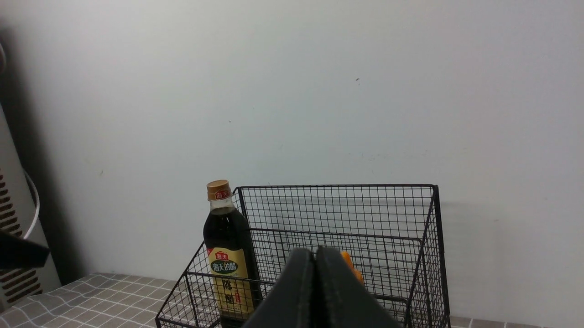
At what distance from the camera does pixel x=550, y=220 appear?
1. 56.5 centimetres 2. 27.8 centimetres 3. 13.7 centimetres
1. 56.5 centimetres
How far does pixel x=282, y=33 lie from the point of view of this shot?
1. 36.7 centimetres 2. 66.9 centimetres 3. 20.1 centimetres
2. 66.9 centimetres
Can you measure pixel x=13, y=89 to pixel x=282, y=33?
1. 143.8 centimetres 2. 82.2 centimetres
2. 82.2 centimetres
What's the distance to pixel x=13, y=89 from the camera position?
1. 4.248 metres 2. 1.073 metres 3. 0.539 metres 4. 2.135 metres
2. 1.073 metres
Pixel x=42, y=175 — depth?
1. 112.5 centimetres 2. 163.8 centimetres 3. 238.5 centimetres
1. 112.5 centimetres
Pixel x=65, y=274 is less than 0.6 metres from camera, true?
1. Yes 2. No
2. No
